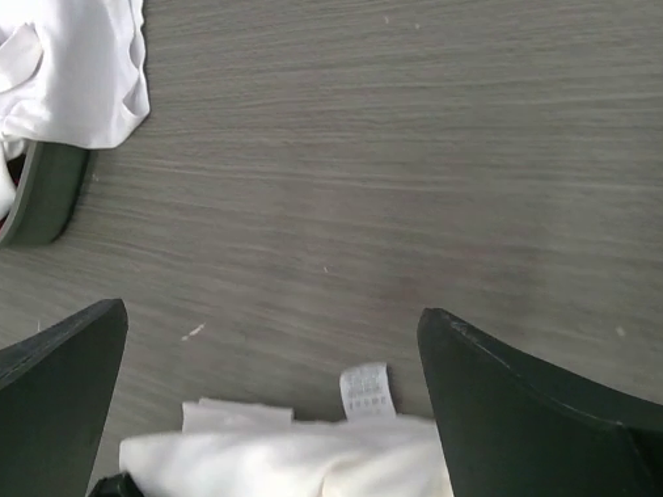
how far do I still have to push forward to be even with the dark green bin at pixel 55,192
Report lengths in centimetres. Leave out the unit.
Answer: 23.2
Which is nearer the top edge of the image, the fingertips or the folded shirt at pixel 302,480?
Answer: the fingertips
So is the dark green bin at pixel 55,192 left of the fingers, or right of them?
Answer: left
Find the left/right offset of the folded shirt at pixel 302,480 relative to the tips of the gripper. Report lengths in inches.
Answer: right by 0.6
